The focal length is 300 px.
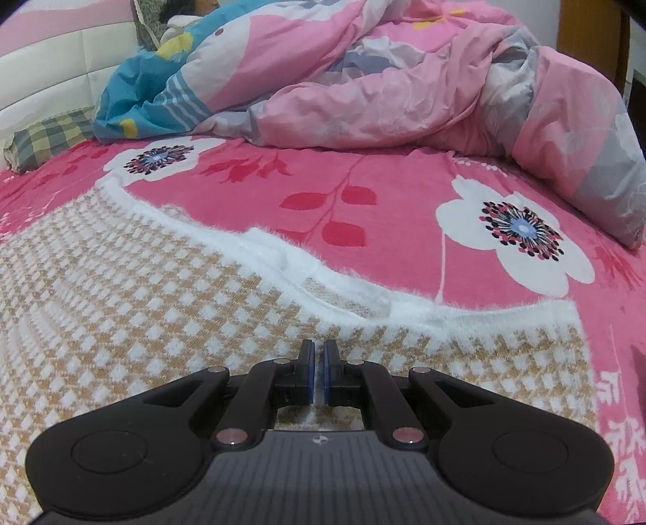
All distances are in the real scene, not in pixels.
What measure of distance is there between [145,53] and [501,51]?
728 mm

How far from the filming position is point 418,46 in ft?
1.546

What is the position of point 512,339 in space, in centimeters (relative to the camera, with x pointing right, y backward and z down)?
(9.8, -13.2, 3.1)

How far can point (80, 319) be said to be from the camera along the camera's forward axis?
0.127 metres

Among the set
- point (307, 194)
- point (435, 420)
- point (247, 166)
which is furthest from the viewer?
point (247, 166)

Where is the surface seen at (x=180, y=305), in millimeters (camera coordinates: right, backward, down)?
(-71, -140, 14)

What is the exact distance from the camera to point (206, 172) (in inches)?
15.28

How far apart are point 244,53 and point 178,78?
0.449 ft

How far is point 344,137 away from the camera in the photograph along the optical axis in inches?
17.12

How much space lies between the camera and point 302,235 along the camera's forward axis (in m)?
0.286

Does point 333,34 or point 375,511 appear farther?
point 333,34

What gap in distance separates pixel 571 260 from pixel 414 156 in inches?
11.43

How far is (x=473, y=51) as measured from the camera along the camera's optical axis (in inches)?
14.85

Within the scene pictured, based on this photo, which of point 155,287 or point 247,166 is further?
point 247,166

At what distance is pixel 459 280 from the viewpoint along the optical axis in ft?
0.818

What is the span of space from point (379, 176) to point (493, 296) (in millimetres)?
234

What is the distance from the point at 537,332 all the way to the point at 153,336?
0.643 ft

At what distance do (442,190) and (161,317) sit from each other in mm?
366

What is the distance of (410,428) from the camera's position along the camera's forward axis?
59mm

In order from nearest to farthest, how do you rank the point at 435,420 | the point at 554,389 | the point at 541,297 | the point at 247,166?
the point at 435,420
the point at 554,389
the point at 541,297
the point at 247,166

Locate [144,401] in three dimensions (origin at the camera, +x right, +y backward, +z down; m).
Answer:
(-0.047, -0.065, 0.032)

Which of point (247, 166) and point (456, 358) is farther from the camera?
point (247, 166)

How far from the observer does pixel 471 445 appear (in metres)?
0.050
